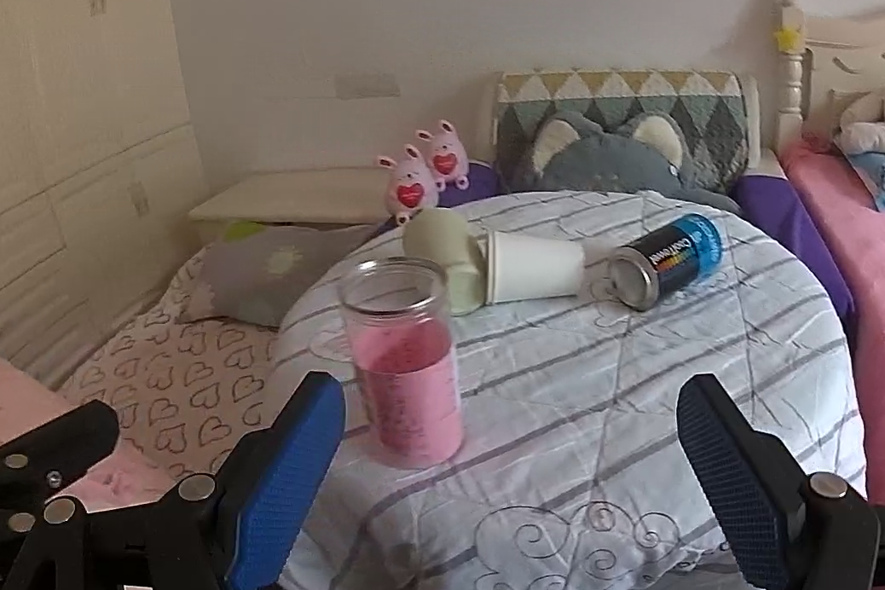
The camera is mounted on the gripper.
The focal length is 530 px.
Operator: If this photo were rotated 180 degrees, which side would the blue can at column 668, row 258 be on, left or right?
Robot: left
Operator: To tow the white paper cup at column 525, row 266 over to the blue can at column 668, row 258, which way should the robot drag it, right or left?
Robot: right
